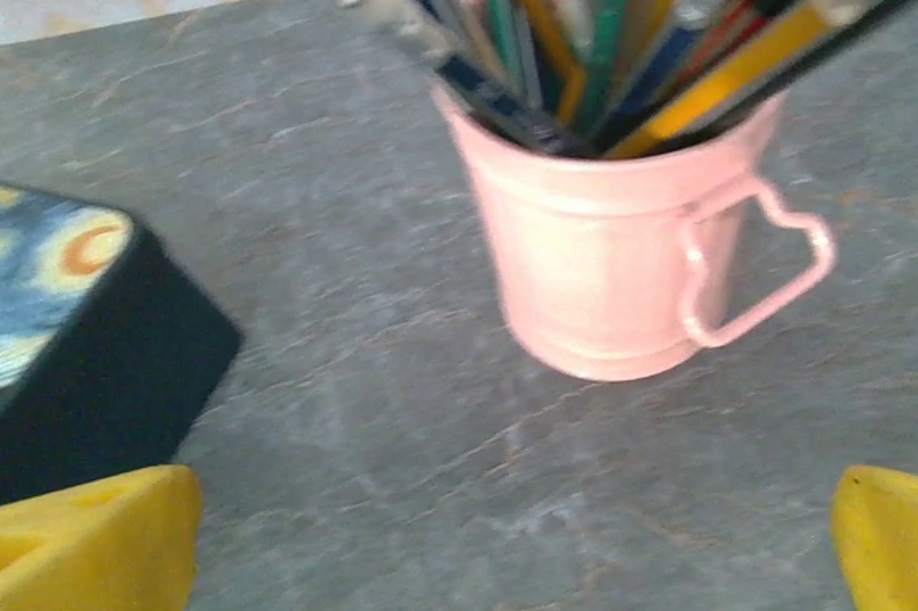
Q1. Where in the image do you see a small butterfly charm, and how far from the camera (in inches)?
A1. I don't see the small butterfly charm anywhere in the frame.

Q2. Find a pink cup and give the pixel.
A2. (613, 269)

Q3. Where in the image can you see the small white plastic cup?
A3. I don't see the small white plastic cup anywhere in the frame.

